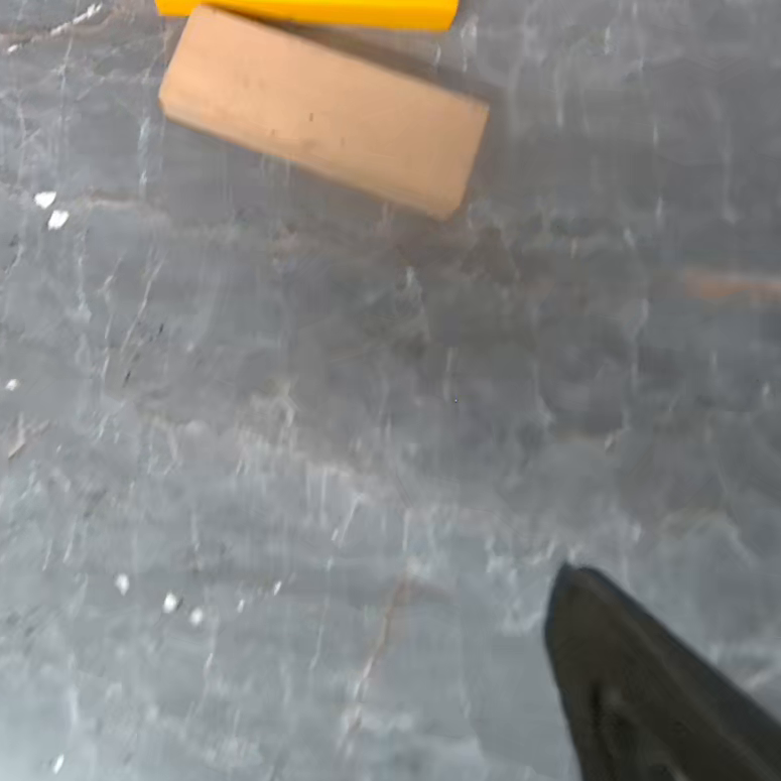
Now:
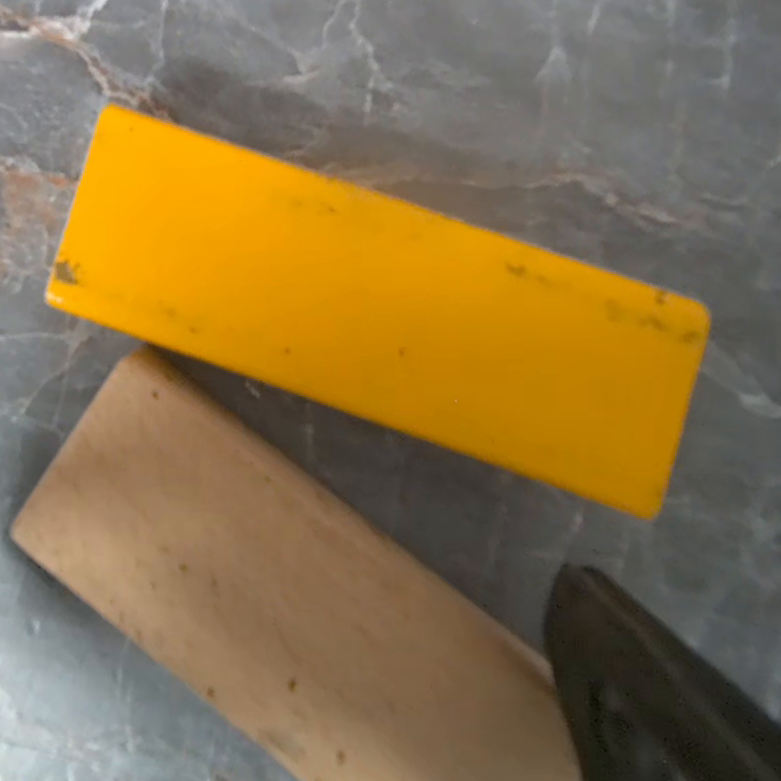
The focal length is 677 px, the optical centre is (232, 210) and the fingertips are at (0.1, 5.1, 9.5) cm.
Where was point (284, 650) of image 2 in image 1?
[303, 103]
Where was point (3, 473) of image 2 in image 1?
[141, 107]
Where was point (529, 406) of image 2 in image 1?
out of view
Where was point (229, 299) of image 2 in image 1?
out of view
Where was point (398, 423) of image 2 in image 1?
out of view
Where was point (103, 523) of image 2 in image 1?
[202, 75]
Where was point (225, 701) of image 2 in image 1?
[281, 135]
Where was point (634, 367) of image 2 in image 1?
out of view
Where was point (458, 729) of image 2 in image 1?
[395, 116]
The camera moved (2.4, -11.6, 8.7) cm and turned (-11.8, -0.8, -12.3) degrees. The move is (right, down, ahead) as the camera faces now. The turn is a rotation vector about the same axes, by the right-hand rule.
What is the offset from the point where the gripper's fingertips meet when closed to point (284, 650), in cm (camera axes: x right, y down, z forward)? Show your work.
In image 1: (303, 103)
Lens distortion: small
Corrected for the turn = (303, 103) rotated by (11.8, 0.8, 12.3) degrees = (354, -26)
Parallax in y = -26 - 650 = -676 px
Pixels from centre = -26 - 210 = -236 px
Depth = (focal length * move down - pixels from centre * move ahead) / parallax = (677 * (-11.6) - (-236) * 8.7) / (-676) = (-7853.2 - (-2053.2)) / (-676) = -5800 / (-676) = 8.6 cm
Right of the camera: about 0.7 cm
Down from the camera: about 5.2 cm
From the fingertips = (right, down, depth) - fingertips = (0.7, 5.2, 8.6) - (0.1, 5.1, 9.5) = (0.6, 0.1, -0.9) cm
Between the fingers? yes
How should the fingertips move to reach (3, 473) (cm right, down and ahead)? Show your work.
In image 1: (141, 107)
Lens distortion: small
Corrected for the turn = (141, 107) rotated by (11.8, 0.8, 12.3) degrees = (186, -59)
Parallax in y = -59 - 473 = -532 px
Pixels from centre = -59 - 210 = -269 px
Depth = (focal length * move down - pixels from centre * move ahead) / parallax = (677 * (-11.6) - (-269) * 8.7) / (-532) = (-7853.2 - (-2340.3)) / (-532) = -5512.9 / (-532) = 10.4 cm
Right of the camera: about -3.5 cm
Down from the camera: about 3.8 cm
From the fingertips = (right, down, depth) - fingertips = (-3.5, 3.8, 10.4) - (0.1, 5.1, 9.5) = (-3.6, -1.3, 0.9) cm
Between the fingers? maybe
